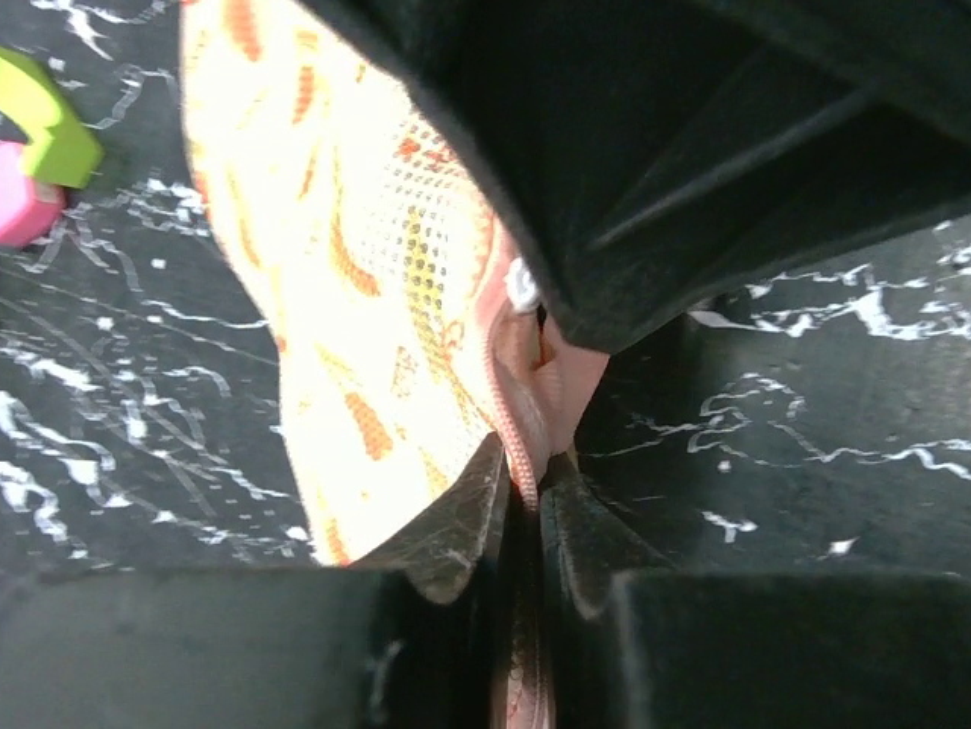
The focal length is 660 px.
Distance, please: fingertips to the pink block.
The pink block is 325 millimeters away.

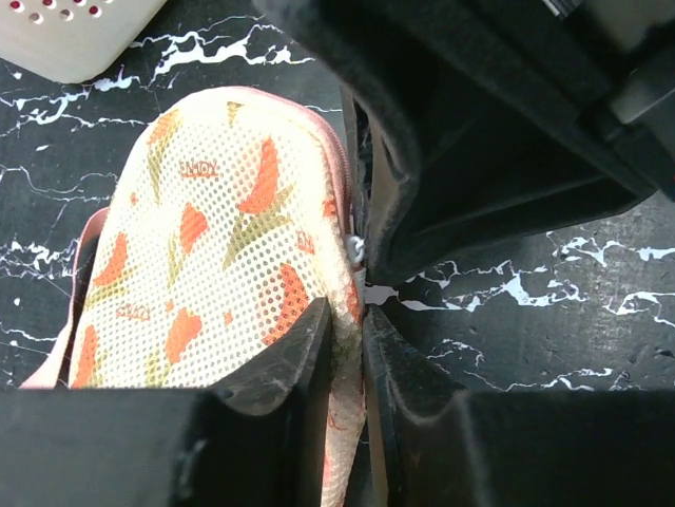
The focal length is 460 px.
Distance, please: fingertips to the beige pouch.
The beige pouch is 56 millimeters away.

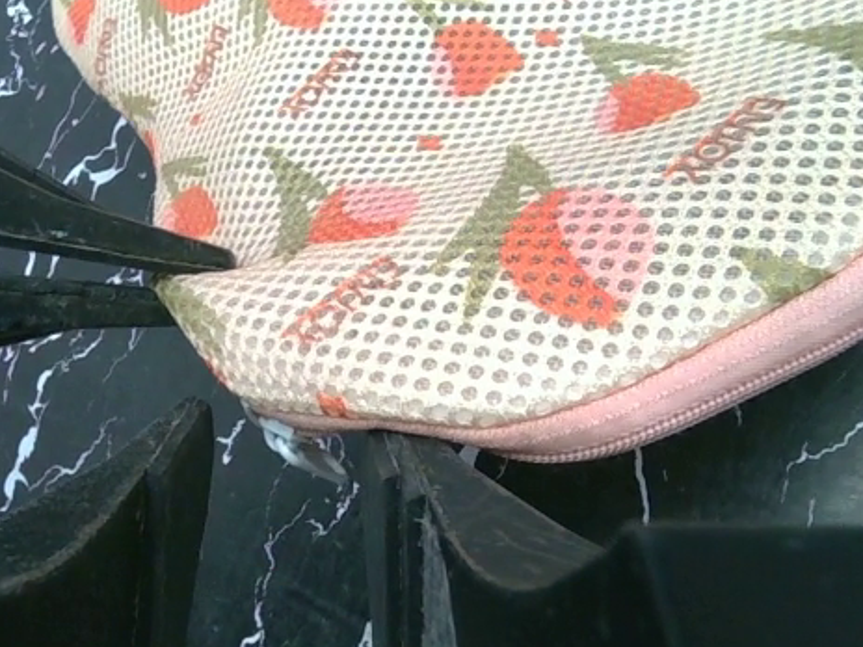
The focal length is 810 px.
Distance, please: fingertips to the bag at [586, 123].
The bag is 78 millimeters away.

